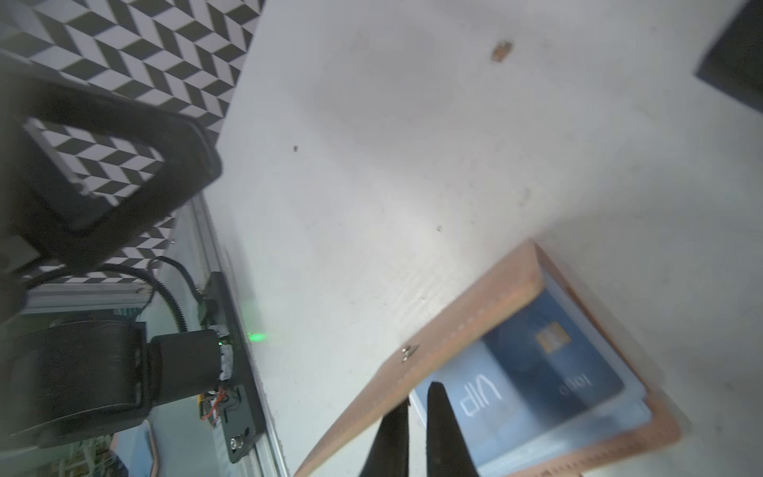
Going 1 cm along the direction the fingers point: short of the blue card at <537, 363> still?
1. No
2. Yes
2
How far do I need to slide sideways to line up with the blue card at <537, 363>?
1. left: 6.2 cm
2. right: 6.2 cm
2
